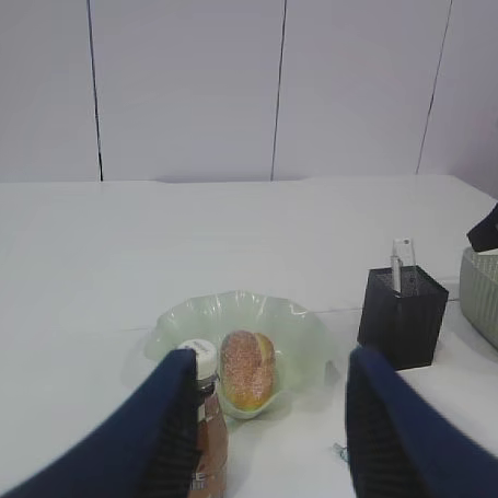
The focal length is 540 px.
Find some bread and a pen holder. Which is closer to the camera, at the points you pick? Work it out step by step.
Bread: pixel (247, 358), depth ≈ 58.2 cm
Pen holder: pixel (401, 322), depth ≈ 64.2 cm
Compare the depths: 58.2 < 64.2
Closer: bread
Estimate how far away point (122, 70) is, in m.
1.124
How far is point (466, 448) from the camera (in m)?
0.079
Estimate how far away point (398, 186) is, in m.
1.345
